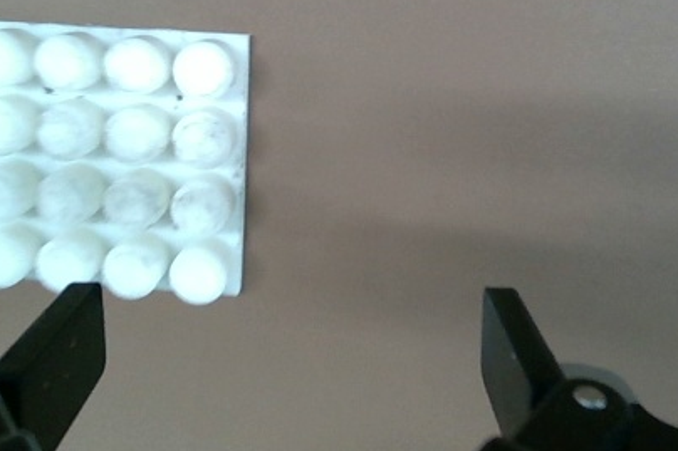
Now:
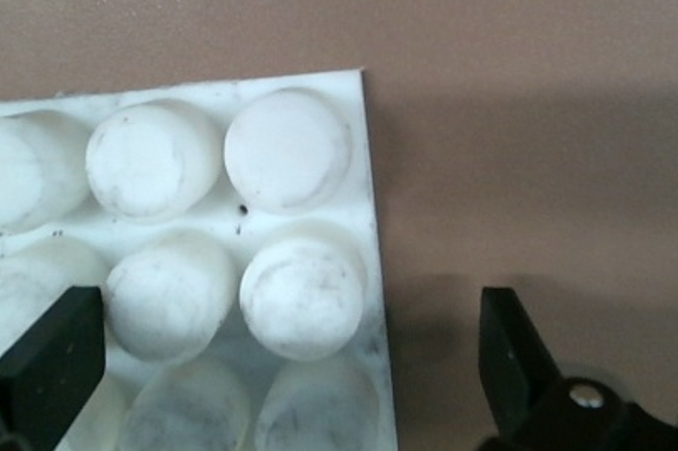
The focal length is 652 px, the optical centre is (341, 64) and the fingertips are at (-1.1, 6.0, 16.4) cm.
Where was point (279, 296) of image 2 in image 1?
[190, 138]
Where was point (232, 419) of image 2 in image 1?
[161, 196]
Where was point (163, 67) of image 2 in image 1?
[147, 19]
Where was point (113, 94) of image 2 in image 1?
[119, 28]
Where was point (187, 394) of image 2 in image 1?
[139, 182]
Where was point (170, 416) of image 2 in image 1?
[131, 189]
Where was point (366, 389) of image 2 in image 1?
[229, 191]
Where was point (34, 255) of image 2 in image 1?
[72, 104]
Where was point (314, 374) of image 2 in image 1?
[203, 177]
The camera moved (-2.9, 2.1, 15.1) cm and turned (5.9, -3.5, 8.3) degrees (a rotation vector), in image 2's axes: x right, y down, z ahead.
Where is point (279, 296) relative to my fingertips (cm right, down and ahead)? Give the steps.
Match in image 1: (190, 138)
Lens distortion: small
Corrected for the turn = (190, 138) rotated by (-5.9, 3.5, -8.3) degrees = (246, 224)
Parallax in y = 224 - 296 = -72 px
Pixels from centre = 224 - 64 = 160 px
Depth = (focal length · move down - pixels from centre · move ahead) / parallax = (652 · 2.1 - 160 · 15.1) / (-72) = (1369.2 - 2416) / (-72) = -1046.8 / (-72) = 14.5 cm
Right of the camera = (x - centre x) · depth / focal length = (279 - 341) · 14.5 / 652 = -1.4 cm
Down from the camera = (y - centre y) · depth / focal length = (296 - 64) · 14.5 / 652 = 5.2 cm
From the fingertips = (right, down, depth) - fingertips = (-1.4, 5.2, 14.5) - (-1.1, 6.0, 16.4) = (-0.3, -0.8, -1.9) cm
Is that point where the fingertips would close? yes
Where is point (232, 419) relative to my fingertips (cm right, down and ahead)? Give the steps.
Match in image 1: (161, 196)
Lens distortion: small
Corrected for the turn = (161, 196) rotated by (-5.9, 3.5, -8.3) degrees = (225, 287)
Parallax in y = 287 - 419 = -132 px
Pixels from centre = 287 - 64 = 223 px
Depth = (focal length · move down - pixels from centre · move ahead) / parallax = (652 · 2.1 - 223 · 15.1) / (-132) = (1369.2 - 3367.3) / (-132) = -1998.1 / (-132) = 15.1 cm
Right of the camera = (x - centre x) · depth / focal length = (232 - 341) · 15.1 / 652 = -2.5 cm
Down from the camera = (y - centre y) · depth / focal length = (419 - 64) · 15.1 / 652 = 8.2 cm
From the fingertips = (right, down, depth) - fingertips = (-2.5, 8.2, 15.1) - (-1.1, 6.0, 16.4) = (-1.4, 2.2, -1.3) cm
Is that point where the fingertips would close? no
